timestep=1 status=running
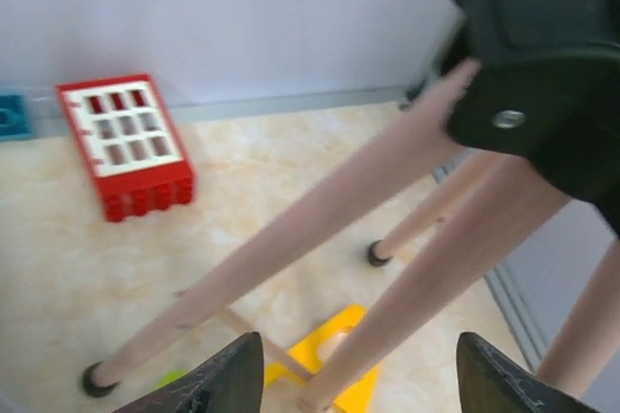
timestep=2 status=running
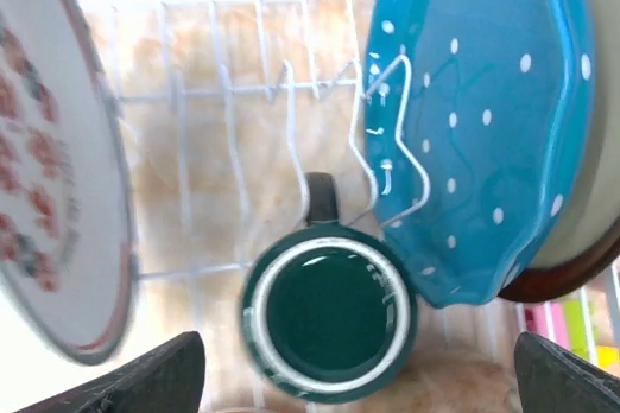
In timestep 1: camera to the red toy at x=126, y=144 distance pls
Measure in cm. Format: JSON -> {"answer_cm": 34.9}
